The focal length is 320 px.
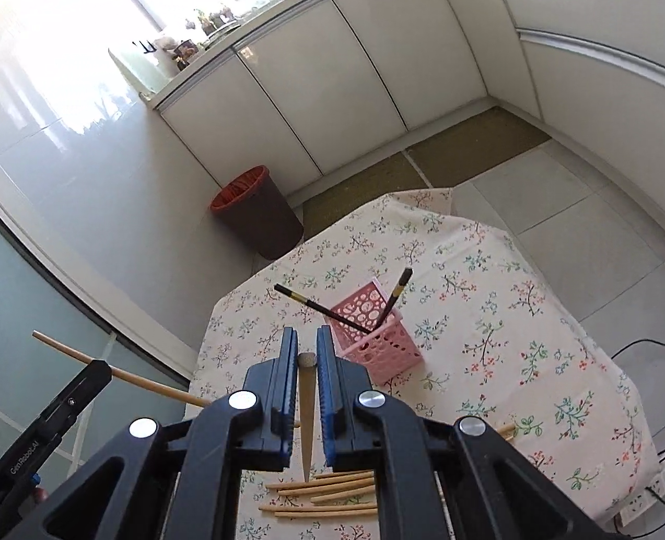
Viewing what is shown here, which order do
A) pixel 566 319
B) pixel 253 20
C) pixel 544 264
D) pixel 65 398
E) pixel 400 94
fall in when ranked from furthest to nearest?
pixel 400 94 → pixel 253 20 → pixel 544 264 → pixel 566 319 → pixel 65 398

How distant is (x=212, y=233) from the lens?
3.715 feet

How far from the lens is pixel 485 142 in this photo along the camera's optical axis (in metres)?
1.044

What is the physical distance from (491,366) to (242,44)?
1.207 meters

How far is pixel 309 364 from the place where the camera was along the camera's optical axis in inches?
4.92

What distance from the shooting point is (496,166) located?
93.7 cm

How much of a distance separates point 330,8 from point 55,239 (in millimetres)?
1100

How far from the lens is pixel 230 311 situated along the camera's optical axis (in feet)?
2.229

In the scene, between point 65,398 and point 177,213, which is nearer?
point 65,398

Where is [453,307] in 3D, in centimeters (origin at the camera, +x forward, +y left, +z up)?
(41.4, -16.5, -5.1)

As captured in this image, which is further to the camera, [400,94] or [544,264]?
[400,94]

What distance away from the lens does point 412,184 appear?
1110 millimetres

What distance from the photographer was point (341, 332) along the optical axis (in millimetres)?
379

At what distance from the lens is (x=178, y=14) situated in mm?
1214

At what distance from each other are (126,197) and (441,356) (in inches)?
34.87

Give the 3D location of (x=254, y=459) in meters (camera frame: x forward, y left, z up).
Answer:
(0.065, 0.017, -0.045)

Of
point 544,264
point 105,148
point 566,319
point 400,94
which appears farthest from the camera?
point 400,94

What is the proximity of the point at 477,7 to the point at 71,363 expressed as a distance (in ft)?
4.598

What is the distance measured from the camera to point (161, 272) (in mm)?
809

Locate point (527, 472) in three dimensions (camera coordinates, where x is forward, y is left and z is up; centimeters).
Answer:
(5.0, -4.3, -4.4)

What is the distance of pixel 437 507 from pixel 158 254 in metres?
0.940

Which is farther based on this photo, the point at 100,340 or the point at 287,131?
the point at 287,131

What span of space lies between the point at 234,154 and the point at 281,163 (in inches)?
7.90
